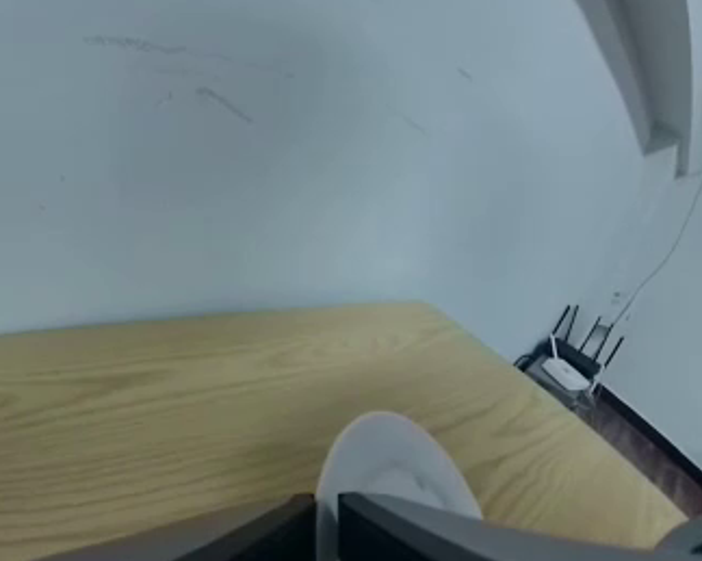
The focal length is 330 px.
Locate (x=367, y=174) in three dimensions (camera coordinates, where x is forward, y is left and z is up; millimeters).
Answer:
(365, -19, 119)

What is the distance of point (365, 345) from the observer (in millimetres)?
340

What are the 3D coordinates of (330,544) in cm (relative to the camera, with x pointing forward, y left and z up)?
(9.2, 0.5, -9.2)

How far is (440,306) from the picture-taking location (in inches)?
22.90

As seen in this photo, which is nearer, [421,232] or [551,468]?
[551,468]

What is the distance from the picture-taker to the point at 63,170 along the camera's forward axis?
19.1 centimetres

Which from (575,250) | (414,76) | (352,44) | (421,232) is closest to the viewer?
(352,44)

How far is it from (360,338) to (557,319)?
121.9 centimetres

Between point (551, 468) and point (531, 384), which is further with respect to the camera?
point (531, 384)

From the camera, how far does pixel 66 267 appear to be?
21.6 cm

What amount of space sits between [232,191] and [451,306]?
17.73 inches

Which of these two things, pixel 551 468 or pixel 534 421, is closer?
pixel 551 468

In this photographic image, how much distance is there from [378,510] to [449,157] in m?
0.433

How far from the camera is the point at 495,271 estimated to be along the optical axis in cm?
65.2

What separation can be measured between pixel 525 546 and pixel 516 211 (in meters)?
0.637

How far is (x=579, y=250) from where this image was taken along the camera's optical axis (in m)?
0.962

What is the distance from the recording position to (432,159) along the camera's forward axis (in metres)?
0.413

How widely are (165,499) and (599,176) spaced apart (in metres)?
1.123

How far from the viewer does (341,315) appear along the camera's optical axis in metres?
0.386

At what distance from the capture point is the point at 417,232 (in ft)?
1.488

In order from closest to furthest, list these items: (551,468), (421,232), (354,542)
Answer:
(354,542) → (551,468) → (421,232)

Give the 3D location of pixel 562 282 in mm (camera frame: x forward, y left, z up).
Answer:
(1002, -694, 7)

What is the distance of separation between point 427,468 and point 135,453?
174 mm
